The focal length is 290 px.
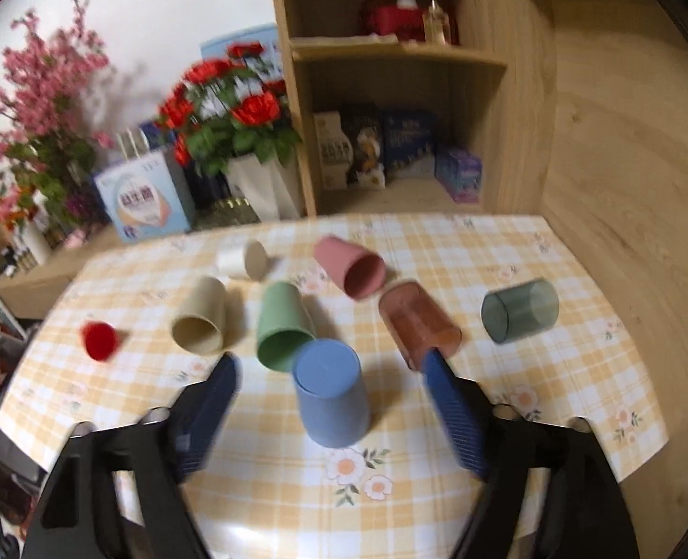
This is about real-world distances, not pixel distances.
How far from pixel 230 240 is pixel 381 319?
0.373 meters

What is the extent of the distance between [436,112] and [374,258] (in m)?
0.626

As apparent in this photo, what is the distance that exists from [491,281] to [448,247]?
10.7 centimetres

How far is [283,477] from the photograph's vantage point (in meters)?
0.228

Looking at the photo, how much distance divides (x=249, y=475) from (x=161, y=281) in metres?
0.419

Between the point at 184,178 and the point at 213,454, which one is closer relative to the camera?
the point at 213,454

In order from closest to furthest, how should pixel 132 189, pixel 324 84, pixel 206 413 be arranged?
pixel 206 413, pixel 132 189, pixel 324 84

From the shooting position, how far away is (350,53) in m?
0.400

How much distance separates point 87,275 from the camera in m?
0.547

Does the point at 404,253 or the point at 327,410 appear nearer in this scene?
the point at 327,410

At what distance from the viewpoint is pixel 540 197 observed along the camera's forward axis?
0.544 meters

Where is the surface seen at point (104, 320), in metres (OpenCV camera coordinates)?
(-0.456, 0.077, 0.410)

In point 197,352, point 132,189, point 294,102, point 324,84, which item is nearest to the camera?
point 197,352

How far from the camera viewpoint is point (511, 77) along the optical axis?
1.270ft

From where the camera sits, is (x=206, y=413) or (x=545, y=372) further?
(x=545, y=372)

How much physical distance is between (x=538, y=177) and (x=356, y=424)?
62.3 centimetres

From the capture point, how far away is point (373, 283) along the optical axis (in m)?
0.417

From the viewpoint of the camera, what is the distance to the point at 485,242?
1.643 ft

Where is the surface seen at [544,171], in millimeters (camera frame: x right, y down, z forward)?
(454, -242, 504)

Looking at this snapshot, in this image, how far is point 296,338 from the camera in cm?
35.2

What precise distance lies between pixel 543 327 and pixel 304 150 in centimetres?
48.4

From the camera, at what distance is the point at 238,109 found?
40.1 centimetres

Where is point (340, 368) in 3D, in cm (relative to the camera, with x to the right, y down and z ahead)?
(-0.2, 6.7, 21.0)
